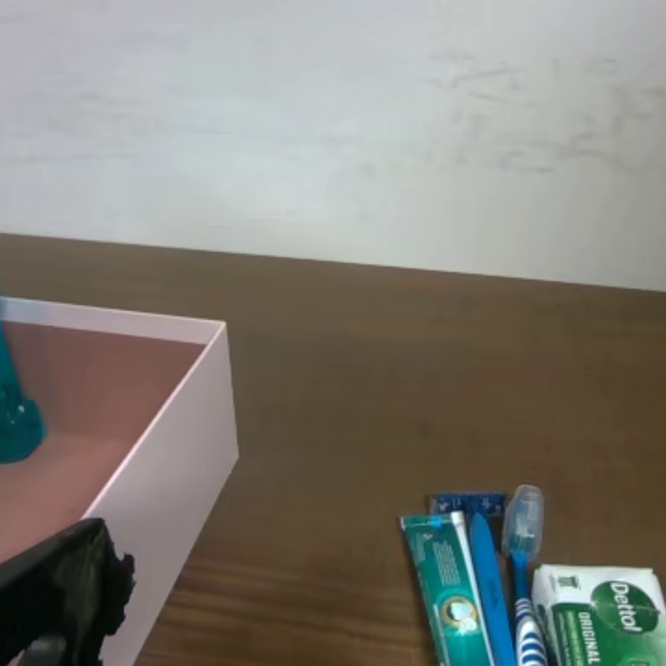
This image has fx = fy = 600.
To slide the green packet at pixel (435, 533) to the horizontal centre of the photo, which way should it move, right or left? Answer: left
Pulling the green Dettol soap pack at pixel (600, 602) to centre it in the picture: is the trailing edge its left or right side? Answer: right
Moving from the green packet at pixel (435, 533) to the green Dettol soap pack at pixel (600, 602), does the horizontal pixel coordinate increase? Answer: yes
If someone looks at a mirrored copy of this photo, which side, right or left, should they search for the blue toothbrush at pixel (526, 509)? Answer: left
